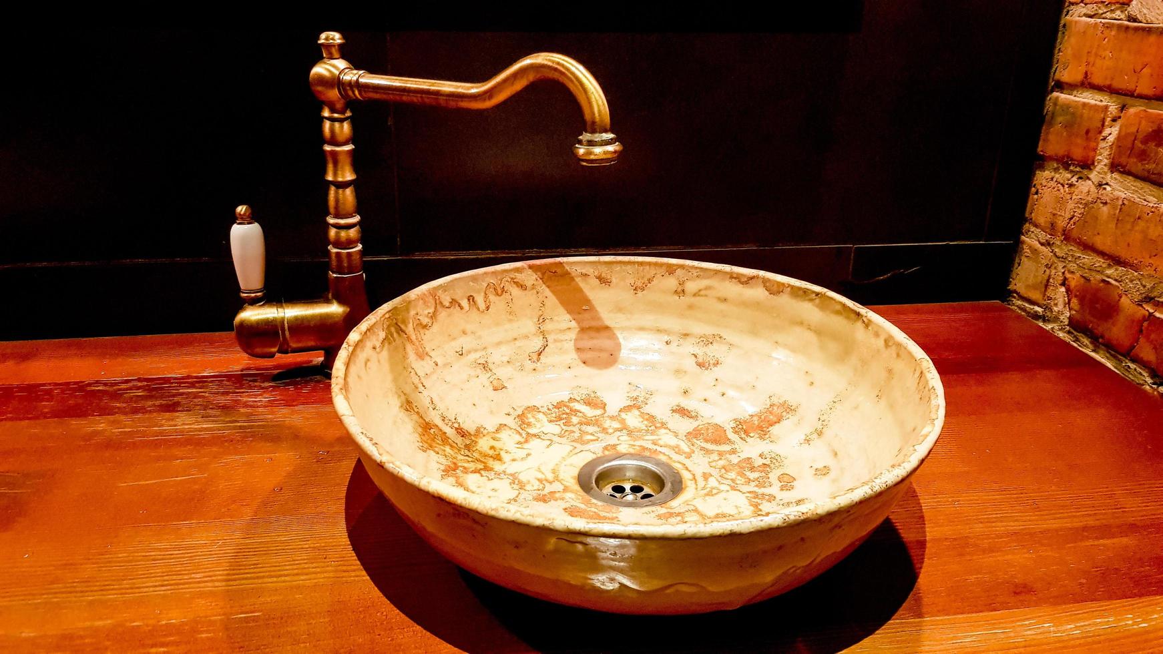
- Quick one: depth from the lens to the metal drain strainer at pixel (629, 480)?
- 72.2 centimetres
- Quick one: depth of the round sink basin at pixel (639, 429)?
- 77.0 centimetres
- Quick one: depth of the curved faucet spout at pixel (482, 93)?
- 71.5 centimetres
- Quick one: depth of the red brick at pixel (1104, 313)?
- 94.0 centimetres
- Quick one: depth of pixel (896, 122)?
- 99.6 centimetres
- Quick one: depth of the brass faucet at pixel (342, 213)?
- 81.7 centimetres
